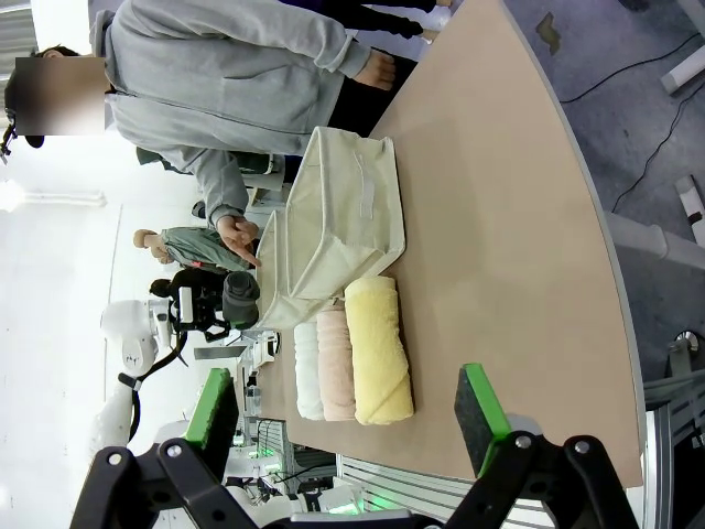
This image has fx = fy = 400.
The yellow towel located at 380,353 is at a depth of 21in.
The image puts the surface at 66,151 at a depth of 151in.
The surface at 443,320 lies at roughly 19in from the camera.
The distance from the camera to the surface at 303,421 is 42in.
The vector from the yellow towel located at 380,353 to the surface at 147,241 has a length of 117in.
